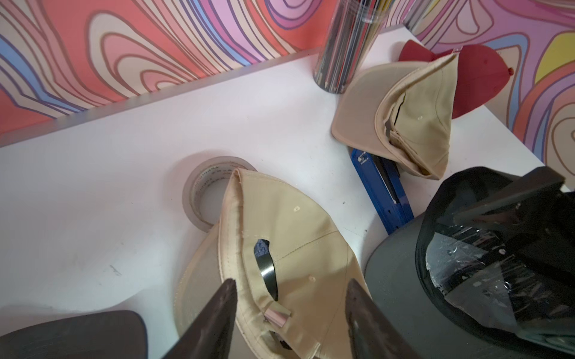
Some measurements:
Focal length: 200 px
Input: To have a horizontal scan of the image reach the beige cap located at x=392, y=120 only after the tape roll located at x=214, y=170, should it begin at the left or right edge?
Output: left
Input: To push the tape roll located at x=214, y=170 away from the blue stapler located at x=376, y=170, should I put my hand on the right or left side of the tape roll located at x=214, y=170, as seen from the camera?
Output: right
